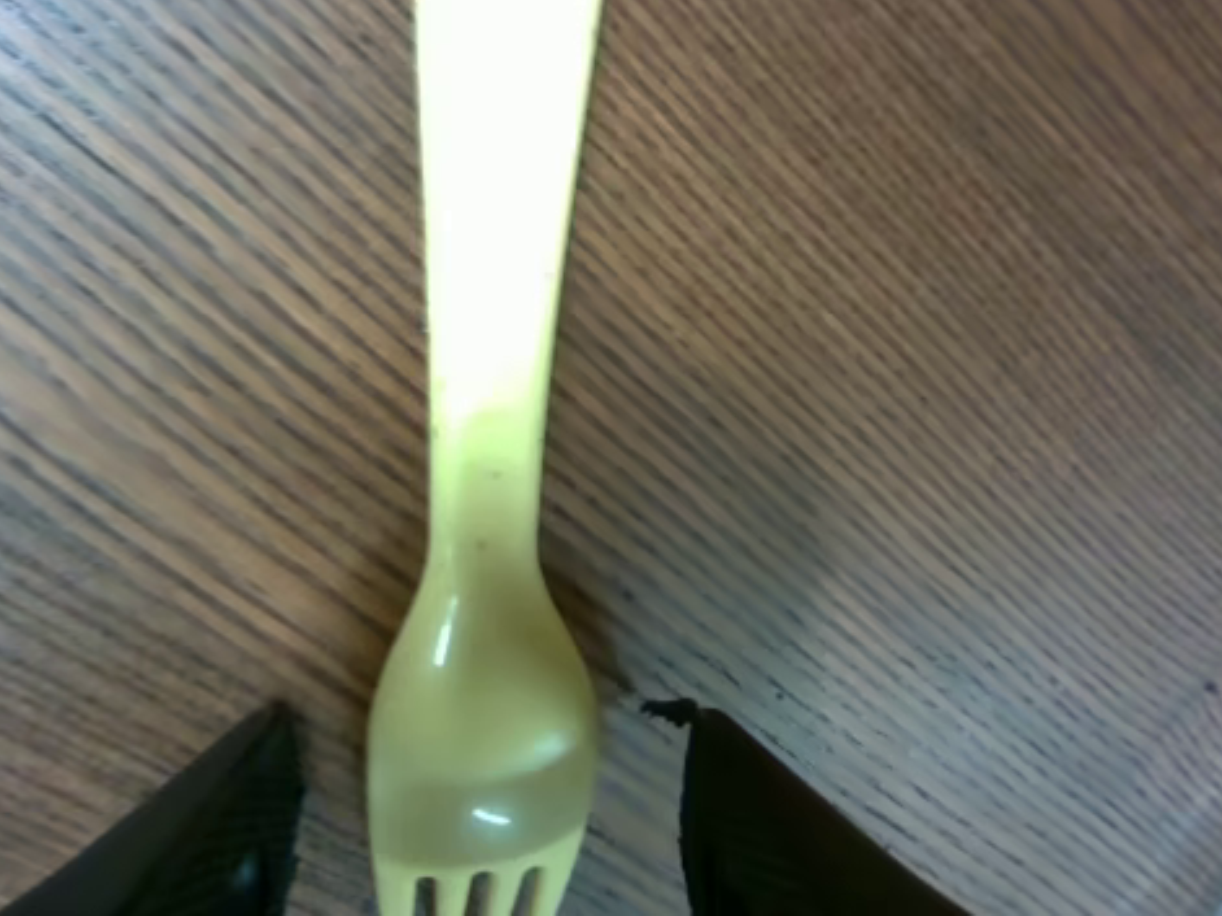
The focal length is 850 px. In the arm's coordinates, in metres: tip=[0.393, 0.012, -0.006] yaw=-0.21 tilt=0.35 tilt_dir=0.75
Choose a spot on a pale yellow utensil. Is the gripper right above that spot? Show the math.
Pale yellow utensil: pixel (483, 707)
Going straight down, the gripper lands at: (485, 749)
Offset right in the picture ≈ -0.001 m
Offset up in the picture ≈ 0.005 m
Picture right, in the arm's axes = (cos(yaw), sin(yaw)) = (cos(-0.21), sin(-0.21)) = (0.978, -0.208)
Picture up, in the arm's axes = (-sin(yaw), cos(yaw)) = (0.208, 0.978)
Move = offset right × picture right + offset up × picture up = -0.001 × (0.978, -0.208) + 0.005 × (0.208, 0.978) = (0.000, 0.005) m
Target = tip + move = (0.393, 0.012) + (0.000, 0.005) = (0.393, 0.017) m
Length of the move = √(0.000² + 0.005²) = 0.005 m
Lined up (within 0.02 m)? 0.005 < 0.02, so yes
